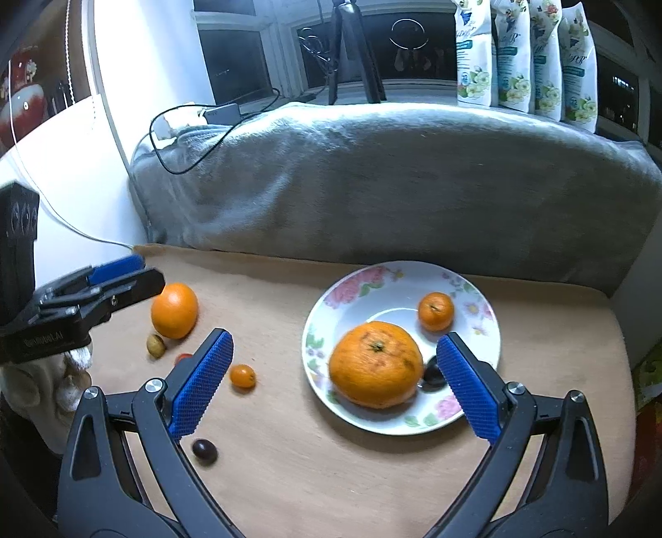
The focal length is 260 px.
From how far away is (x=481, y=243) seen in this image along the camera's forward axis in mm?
231

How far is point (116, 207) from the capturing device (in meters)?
0.371

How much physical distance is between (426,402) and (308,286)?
7.55 inches

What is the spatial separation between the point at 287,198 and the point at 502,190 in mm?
214

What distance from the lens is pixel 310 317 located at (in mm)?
241

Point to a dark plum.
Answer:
[434, 375]

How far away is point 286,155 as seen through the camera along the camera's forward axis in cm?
23.9

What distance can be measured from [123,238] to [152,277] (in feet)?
1.380

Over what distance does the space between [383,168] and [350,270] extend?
0.129 meters

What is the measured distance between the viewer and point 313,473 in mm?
151

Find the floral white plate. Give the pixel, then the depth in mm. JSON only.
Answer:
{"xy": [343, 290], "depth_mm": 266}

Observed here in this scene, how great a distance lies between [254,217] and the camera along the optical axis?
291 mm

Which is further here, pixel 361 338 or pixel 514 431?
pixel 361 338

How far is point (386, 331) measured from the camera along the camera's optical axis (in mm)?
180

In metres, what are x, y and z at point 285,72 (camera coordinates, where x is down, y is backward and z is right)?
(-0.740, -0.785, -0.185)

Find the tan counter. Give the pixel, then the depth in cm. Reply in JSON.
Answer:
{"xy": [331, 476], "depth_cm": 14.7}

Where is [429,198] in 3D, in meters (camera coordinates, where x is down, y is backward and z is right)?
(-0.059, -0.221, 0.090)

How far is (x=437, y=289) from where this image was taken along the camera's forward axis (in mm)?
249

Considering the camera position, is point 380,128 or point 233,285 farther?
point 233,285

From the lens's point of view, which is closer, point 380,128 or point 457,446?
point 457,446
